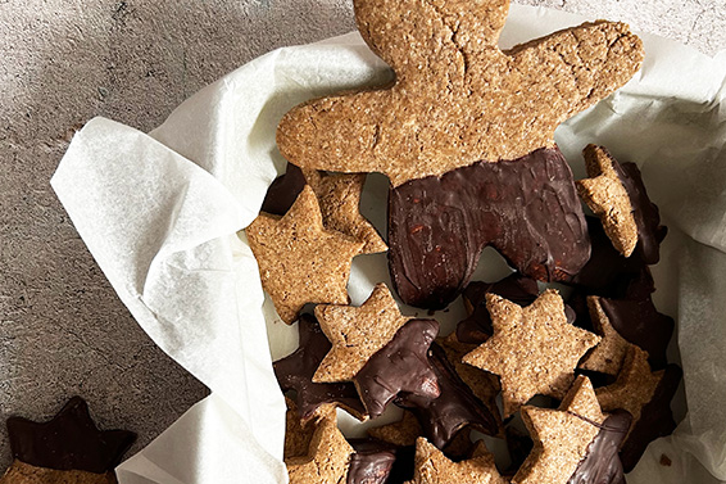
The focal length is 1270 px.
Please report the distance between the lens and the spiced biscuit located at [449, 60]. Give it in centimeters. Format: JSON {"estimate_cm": 48.4}
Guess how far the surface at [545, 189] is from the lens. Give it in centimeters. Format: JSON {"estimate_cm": 51.8}
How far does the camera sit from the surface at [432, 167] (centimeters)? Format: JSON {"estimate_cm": 51.2}
